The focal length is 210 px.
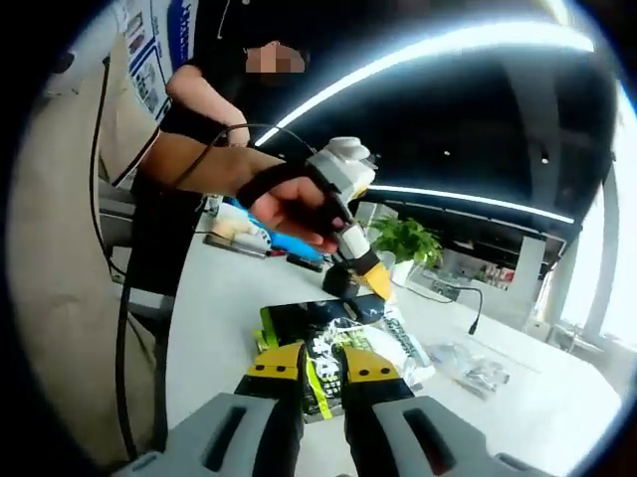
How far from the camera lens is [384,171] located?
169.22 inches

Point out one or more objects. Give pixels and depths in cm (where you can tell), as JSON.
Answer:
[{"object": "potted plant", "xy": [408, 241], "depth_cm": 88.1}, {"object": "sheet goods", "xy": [338, 343]}]

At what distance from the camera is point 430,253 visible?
0.881 metres

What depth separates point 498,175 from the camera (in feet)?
7.866

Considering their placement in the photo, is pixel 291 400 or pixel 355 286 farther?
pixel 355 286

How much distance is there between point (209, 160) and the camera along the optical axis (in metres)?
0.220

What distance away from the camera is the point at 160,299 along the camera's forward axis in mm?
276

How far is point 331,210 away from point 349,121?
3.517m

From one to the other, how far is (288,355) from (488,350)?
0.480m

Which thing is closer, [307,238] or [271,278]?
[307,238]

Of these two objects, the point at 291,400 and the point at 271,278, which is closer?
the point at 291,400

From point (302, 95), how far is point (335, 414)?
367.2 centimetres

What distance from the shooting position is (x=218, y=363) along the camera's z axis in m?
0.130

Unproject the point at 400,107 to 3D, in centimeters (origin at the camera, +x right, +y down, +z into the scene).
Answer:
(93.2, -182.9, 226.5)

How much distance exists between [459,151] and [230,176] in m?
3.326

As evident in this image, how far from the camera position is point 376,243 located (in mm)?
939

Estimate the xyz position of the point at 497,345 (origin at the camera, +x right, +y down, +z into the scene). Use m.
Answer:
(0.435, 0.263, 0.375)

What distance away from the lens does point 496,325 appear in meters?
0.621
